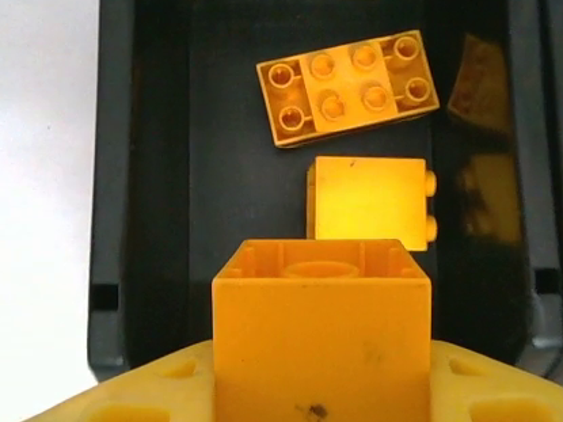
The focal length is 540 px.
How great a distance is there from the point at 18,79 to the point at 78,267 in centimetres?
8.0

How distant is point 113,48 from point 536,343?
13.4 cm

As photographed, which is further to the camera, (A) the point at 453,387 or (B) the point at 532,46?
(B) the point at 532,46

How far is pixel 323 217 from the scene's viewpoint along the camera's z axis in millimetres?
181

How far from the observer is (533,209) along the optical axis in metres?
0.137

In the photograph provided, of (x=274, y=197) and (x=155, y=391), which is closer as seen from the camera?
(x=155, y=391)

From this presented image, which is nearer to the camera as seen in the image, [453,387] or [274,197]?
[453,387]

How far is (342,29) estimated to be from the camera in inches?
8.47

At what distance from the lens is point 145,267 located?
155mm

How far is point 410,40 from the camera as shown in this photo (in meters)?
0.193

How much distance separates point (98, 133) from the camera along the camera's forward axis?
0.138 metres

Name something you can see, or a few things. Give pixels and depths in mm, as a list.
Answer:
- yellow brick [322, 324]: 74 mm

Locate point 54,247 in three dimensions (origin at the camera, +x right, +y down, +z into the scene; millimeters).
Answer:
(-88, 14, 215)

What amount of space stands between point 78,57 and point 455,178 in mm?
157

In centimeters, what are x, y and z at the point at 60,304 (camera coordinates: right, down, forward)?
(-8.5, 3.6, 21.4)

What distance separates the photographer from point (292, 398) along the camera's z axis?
0.248 ft

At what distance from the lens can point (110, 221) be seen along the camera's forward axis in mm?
137
